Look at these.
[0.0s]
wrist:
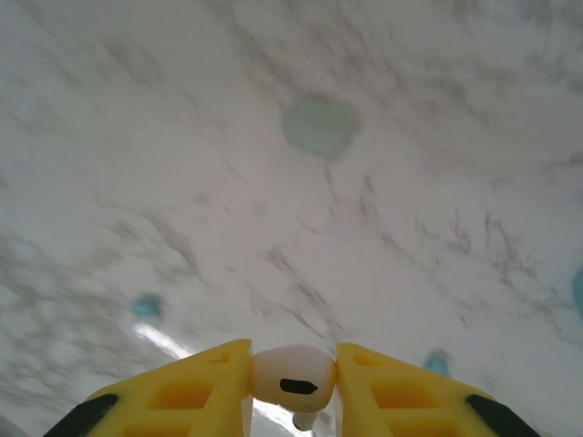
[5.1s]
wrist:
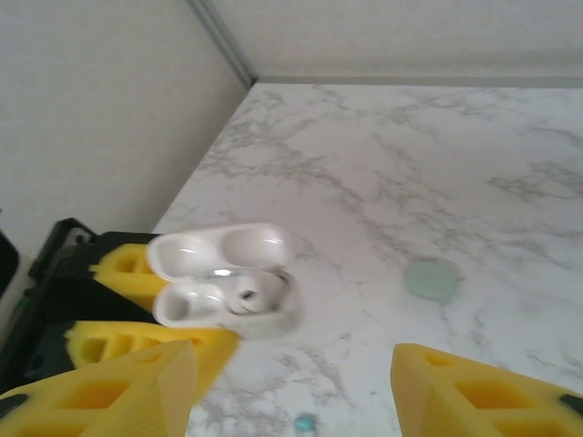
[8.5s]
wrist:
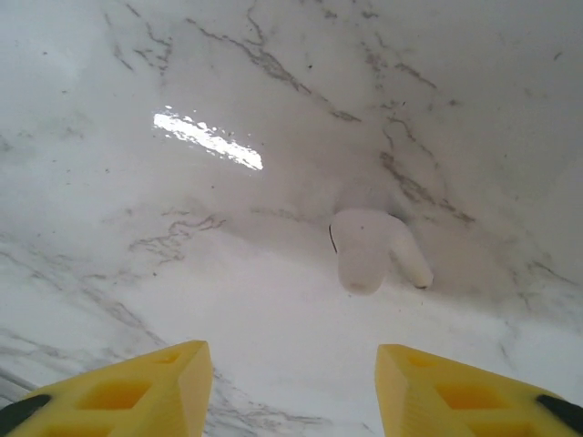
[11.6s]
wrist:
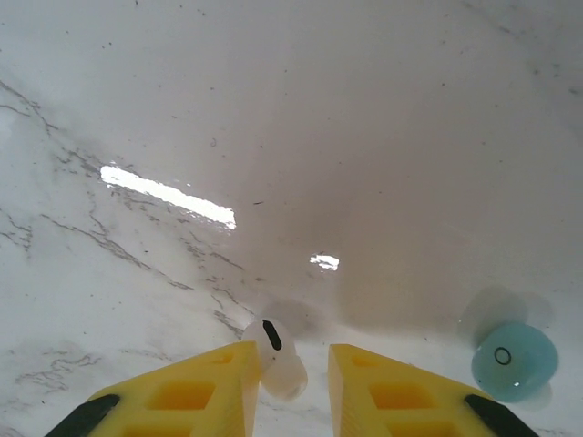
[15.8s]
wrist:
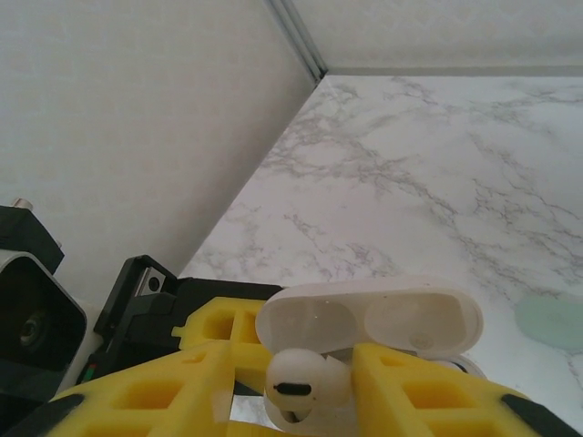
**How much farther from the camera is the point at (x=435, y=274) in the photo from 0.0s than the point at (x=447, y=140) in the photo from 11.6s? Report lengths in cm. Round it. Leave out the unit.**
21

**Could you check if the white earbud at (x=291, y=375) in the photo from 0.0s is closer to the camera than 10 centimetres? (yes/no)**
yes

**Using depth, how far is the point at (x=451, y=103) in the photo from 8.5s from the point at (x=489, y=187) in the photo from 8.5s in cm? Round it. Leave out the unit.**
2

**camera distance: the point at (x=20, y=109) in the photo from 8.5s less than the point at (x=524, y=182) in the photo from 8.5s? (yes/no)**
no

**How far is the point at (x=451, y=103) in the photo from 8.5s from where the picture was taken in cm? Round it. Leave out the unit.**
8

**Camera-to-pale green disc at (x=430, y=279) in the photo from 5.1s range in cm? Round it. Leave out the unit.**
43

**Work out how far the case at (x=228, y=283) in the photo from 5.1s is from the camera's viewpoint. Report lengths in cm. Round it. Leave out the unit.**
14

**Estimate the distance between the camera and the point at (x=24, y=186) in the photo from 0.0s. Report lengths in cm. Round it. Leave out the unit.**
36

